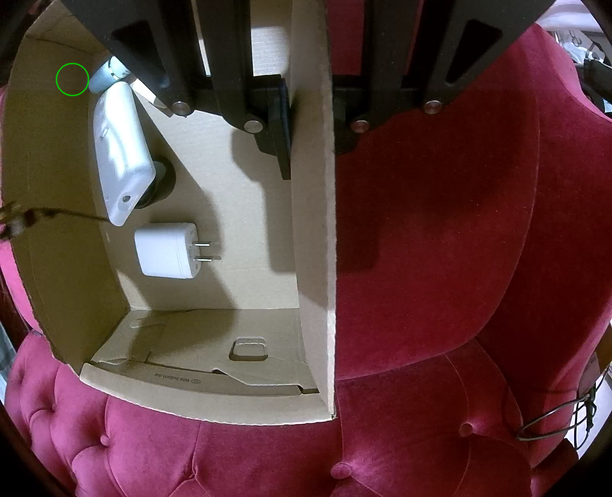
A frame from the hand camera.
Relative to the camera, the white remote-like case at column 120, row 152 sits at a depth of 0.099 meters.
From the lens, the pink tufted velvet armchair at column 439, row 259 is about 0.216 meters away.
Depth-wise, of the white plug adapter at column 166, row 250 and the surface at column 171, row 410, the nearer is the surface at column 171, row 410.
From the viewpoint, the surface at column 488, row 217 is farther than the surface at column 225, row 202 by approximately 0.028 meters.
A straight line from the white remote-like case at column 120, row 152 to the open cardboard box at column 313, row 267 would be 0.127 meters long.
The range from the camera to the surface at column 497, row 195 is 0.195 meters.
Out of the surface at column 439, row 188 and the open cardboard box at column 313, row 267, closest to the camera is the open cardboard box at column 313, row 267.
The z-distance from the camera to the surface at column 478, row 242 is 0.214 meters.
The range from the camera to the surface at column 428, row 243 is 0.207 meters.
